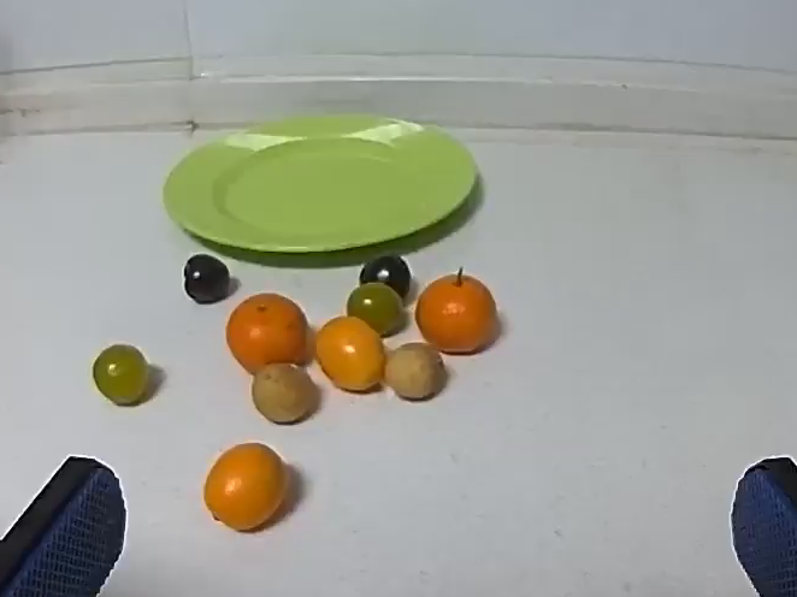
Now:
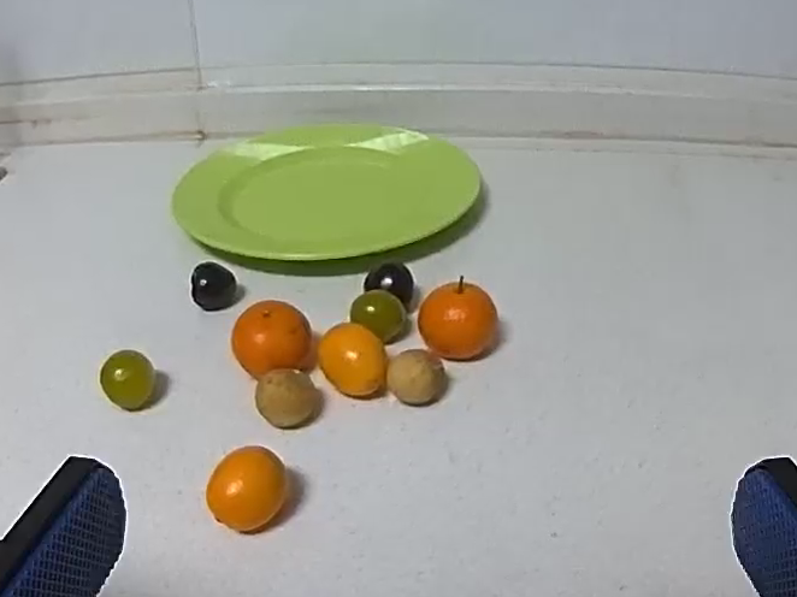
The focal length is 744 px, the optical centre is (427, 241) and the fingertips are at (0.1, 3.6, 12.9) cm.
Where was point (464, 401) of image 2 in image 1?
[463, 396]
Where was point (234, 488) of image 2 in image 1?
[232, 486]
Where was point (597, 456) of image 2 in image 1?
[599, 454]
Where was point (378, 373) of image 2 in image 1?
[376, 368]
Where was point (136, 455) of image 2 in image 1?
[132, 452]
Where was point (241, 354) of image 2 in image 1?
[236, 348]
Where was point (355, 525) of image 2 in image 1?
[356, 524]
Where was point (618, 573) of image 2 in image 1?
[623, 574]
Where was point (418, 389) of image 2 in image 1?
[417, 384]
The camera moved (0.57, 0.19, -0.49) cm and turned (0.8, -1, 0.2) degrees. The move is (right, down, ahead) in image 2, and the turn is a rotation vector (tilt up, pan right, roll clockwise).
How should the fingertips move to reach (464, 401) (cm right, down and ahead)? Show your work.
Match in image 1: (463, 396)
Lens distortion: small
With the camera's turn undone = (463, 396) rotated by (-0.8, 1, -0.2) degrees = (477, 407)
Shift in x = 477 - 464 = 13 px
Pixels from centre = 477 - 427 = 50 px
Depth = (focal length × move right - pixels from centre × move ahead) / shift = (744 × 0.57 - 50 × (-0.49)) / 13 = (424.08 - (-24.5)) / 13 = 448.58 / 13 = 34.5 cm
Right of the camera = (x - centre x) × depth / focal length = (464 - 427) × 34.5 / 744 = 1.7 cm
Down from the camera = (y - centre y) × depth / focal length = (401 - 241) × 34.5 / 744 = 7.4 cm
Offset = (right, down, depth) - fingertips = (1.7, 7.4, 34.5) - (0.1, 3.6, 12.9) = (1.6, 3.8, 21.6) cm
Between the fingers? no
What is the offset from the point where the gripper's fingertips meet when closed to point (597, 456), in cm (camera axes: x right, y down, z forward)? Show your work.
Match in image 1: (599, 454)
Lens distortion: small
With the camera's turn undone = (599, 454) rotated by (-0.8, 1, -0.2) degrees = (614, 466)
Shift in x = 614 - 597 = 17 px
Pixels from centre = 614 - 427 = 187 px
Depth = (focal length × move right - pixels from centre × move ahead) / shift = (744 × 0.57 - 187 × (-0.49)) / 17 = (424.08 - (-91.63)) / 17 = 515.71 / 17 = 30.3 cm
Right of the camera ≈ 7.3 cm
Down from the camera ≈ 9.2 cm
Offset = (right, down, depth) - fingertips = (7.3, 9.2, 30.3) - (0.1, 3.6, 12.9) = (7.2, 5.6, 17.4) cm
Between the fingers? no
